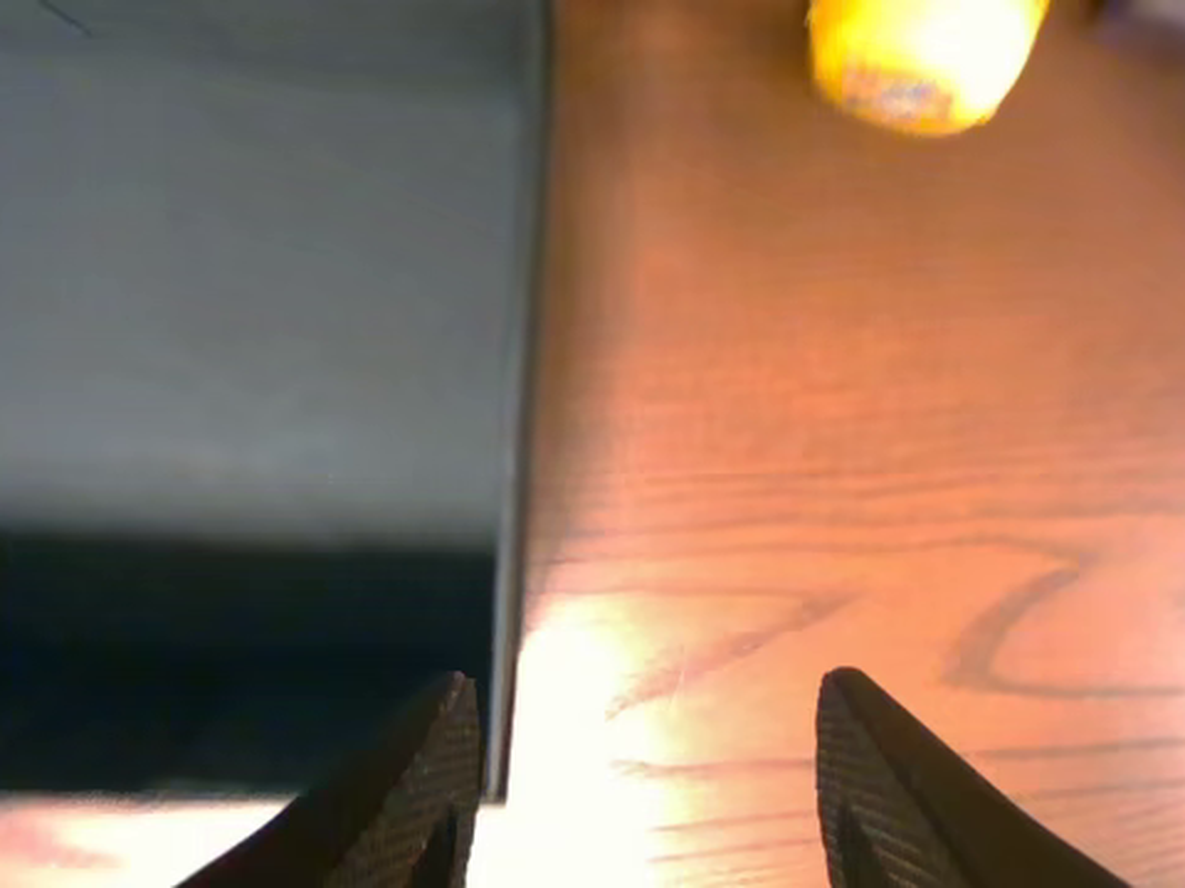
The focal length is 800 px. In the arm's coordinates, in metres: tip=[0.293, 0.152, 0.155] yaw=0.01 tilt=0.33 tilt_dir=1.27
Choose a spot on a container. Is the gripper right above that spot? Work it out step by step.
Container: pixel (176, 272)
Where the gripper would land: (584, 489)
Error right in the image ≈ -0.121 m
Error up in the image ≈ 0.067 m
Image right, in the arm's axes = (cos(yaw), sin(yaw)) = (cos(0.01), sin(0.01)) = (1.000, 0.010)
Image up, in the arm's axes = (-sin(yaw), cos(yaw)) = (-0.010, 1.000)
Move = error right · image right + error up · image up = -0.121 · (1.000, 0.010) + 0.067 · (-0.010, 1.000) = (-0.122, 0.066) m
New position = tip + move = (0.293, 0.152) + (-0.122, 0.066) = (0.171, 0.218) m
Length of the move = √((-0.122)² + 0.066²) = 0.139 m
Lined up (within 0.02 m)? 0.139 ≥ 0.02, so no
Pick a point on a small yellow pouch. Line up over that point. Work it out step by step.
Small yellow pouch: pixel (927, 50)
Where the gripper would land: (584, 489)
Error right in the image ≈ 0.084 m
Error up in the image ≈ 0.121 m
Image right, in the arm's axes = (cos(yaw), sin(yaw)) = (cos(0.01), sin(0.01)) = (1.000, 0.010)
Image up, in the arm's axes = (-sin(yaw), cos(yaw)) = (-0.010, 1.000)
Move = error right · image right + error up · image up = 0.084 · (1.000, 0.010) + 0.121 · (-0.010, 1.000) = (0.083, 0.122) m
New position = tip + move = (0.293, 0.152) + (0.083, 0.122) = (0.376, 0.274) m
Length of the move = √(0.083² + 0.122²) = 0.148 m
Lined up before moving (within 0.02 m)? 0.148 ≥ 0.02, so no
